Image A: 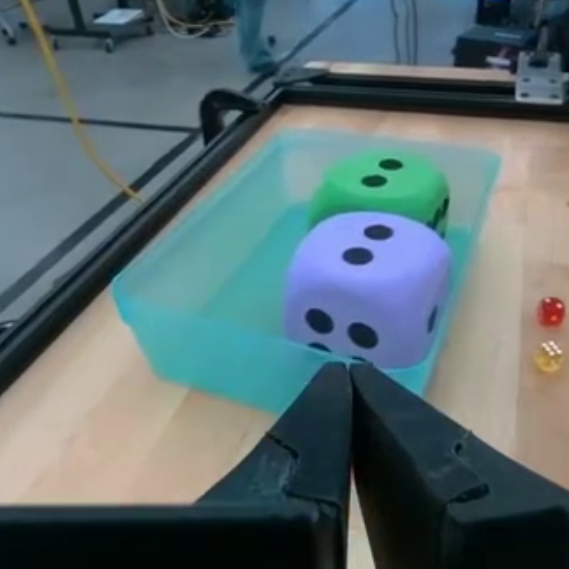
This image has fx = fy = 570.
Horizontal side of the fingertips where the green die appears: right
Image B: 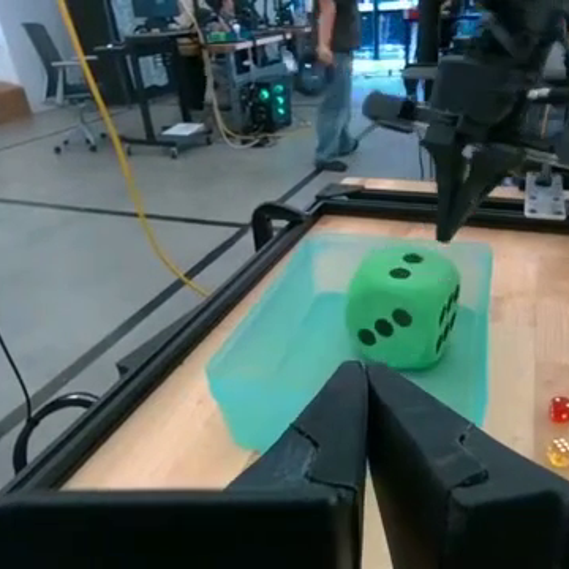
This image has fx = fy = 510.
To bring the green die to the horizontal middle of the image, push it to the left.
